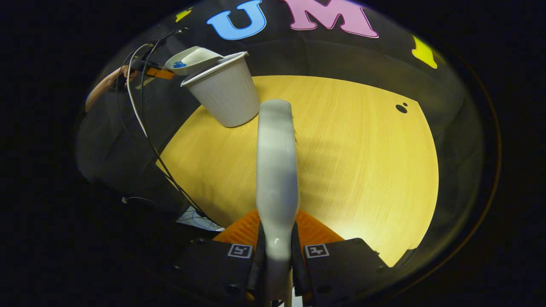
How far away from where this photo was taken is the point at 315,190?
0.967 ft

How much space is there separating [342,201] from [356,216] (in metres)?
0.053

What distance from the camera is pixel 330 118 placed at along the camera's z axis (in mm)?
391

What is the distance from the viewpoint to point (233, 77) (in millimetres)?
308

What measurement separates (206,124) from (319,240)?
62.6 centimetres

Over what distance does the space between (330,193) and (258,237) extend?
0.241 meters

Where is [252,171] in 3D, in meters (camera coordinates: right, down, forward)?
(-0.058, 0.045, 0.365)

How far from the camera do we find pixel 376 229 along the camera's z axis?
7.80 inches

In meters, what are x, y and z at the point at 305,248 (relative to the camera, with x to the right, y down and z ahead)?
(0.019, 0.064, 0.064)

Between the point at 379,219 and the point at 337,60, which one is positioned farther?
the point at 337,60

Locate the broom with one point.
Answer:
(277, 170)

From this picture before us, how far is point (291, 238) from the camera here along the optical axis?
0.282 ft

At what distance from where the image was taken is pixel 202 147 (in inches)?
18.62

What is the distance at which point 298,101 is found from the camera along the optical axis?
0.470m

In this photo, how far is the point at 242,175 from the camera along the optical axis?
1.195ft

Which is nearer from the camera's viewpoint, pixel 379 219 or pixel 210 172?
pixel 379 219

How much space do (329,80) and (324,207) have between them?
0.607 m

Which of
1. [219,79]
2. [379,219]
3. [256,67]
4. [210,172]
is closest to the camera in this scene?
[379,219]
